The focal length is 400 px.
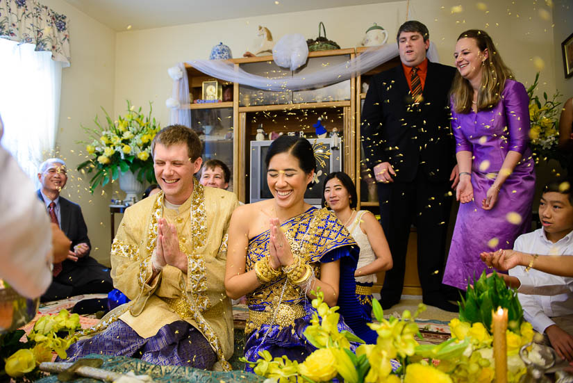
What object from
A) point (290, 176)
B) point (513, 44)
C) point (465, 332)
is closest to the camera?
point (465, 332)

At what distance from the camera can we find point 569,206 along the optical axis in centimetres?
196

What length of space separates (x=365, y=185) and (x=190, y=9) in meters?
3.02

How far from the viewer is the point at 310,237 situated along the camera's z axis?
63.6 inches

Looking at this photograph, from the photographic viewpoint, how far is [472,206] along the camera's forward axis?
2654 mm

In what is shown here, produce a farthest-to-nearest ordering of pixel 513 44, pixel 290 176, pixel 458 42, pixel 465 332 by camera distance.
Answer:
pixel 513 44 > pixel 458 42 > pixel 290 176 > pixel 465 332

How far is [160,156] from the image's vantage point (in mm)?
1799

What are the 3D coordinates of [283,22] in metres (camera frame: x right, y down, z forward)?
(-0.03, -2.08, 4.99)

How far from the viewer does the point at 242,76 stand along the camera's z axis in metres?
4.64

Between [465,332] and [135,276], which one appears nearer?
[465,332]

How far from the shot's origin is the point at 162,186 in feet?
6.03

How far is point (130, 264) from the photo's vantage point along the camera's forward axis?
1777mm

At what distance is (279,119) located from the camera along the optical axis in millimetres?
5020

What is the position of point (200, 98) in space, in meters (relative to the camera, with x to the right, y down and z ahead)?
(-1.11, -1.20, 5.21)

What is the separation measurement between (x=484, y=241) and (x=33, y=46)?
14.9 feet

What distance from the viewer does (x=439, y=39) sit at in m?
4.45

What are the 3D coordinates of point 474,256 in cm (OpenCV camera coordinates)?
(120, 41, 259)

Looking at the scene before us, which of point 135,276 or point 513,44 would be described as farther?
point 513,44

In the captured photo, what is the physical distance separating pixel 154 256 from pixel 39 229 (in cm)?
121

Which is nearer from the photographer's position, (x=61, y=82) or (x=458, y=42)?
(x=458, y=42)

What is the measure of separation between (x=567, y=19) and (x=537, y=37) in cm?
45

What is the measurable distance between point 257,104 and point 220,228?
3.08 meters

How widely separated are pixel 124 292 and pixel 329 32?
4.05 m
